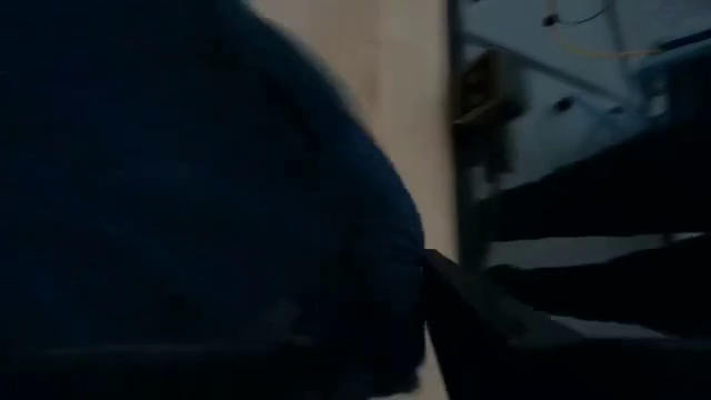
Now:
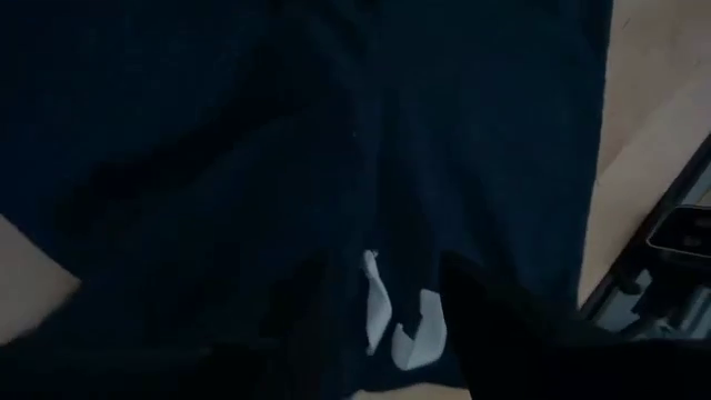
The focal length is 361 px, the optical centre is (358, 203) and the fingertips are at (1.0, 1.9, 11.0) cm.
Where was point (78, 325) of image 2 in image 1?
out of view
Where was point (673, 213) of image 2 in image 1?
[461, 80]
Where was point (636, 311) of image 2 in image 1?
[488, 179]
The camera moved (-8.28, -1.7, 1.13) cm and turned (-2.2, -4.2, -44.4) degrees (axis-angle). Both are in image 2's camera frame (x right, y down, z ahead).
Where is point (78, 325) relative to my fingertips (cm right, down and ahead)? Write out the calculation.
Same point in image 1: out of view, so can't triangulate
Depth by eye ≈ 12.6 cm
Right of the camera = (x - centre x) · depth / focal length = (78 - 358) · 12.6 / 361 = -9.8 cm
Down from the camera = (y - centre y) · depth / focal length = (325 - 203) · 12.6 / 361 = 4.3 cm
From the fingertips = (right, down, depth) - fingertips = (-9.8, 4.3, 12.6) - (1.0, 1.9, 11.0) = (-10.8, 2.4, 1.6) cm
Between the fingers? no
